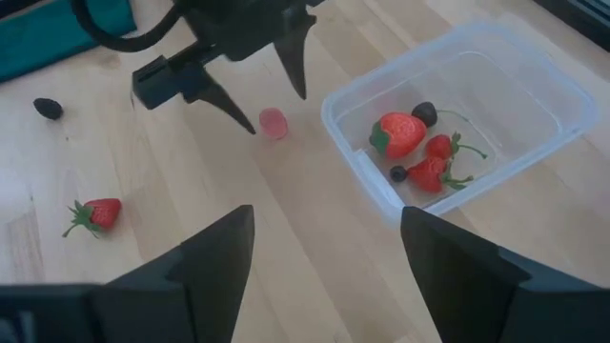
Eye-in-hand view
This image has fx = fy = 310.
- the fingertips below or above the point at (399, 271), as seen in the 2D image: Above
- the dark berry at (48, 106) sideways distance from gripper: Left by 32.9cm
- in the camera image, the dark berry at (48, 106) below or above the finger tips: Above
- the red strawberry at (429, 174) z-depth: 28.3cm
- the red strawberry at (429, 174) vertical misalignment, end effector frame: Down by 4.7cm
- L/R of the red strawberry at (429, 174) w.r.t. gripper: Right
